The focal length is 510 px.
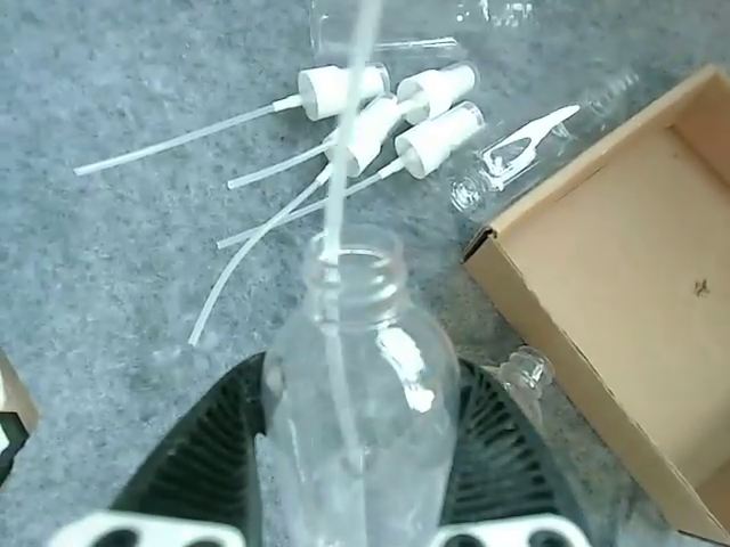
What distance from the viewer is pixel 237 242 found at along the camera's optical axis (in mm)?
230

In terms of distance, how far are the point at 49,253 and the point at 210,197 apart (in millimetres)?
70

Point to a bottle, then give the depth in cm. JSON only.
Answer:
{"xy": [365, 342], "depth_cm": 10.7}

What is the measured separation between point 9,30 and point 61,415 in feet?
0.62

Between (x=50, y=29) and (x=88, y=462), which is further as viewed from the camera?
(x=50, y=29)

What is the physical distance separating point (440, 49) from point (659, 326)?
0.18 metres

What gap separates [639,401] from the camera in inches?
9.16

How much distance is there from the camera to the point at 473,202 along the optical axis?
25.2 cm

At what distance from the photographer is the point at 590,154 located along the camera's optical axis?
0.22 m

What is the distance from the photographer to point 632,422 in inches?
7.64

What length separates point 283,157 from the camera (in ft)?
0.81

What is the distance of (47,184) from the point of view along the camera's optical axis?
227 mm

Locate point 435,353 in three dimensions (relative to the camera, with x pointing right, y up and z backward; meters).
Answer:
(0.013, -0.017, -0.112)

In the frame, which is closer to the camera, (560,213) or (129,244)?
(129,244)

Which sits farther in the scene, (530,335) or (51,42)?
(51,42)

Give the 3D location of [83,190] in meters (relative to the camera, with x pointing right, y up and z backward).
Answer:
(-0.130, 0.037, -0.228)

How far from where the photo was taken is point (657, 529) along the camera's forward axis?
8.54 inches

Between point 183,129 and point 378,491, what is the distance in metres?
0.20
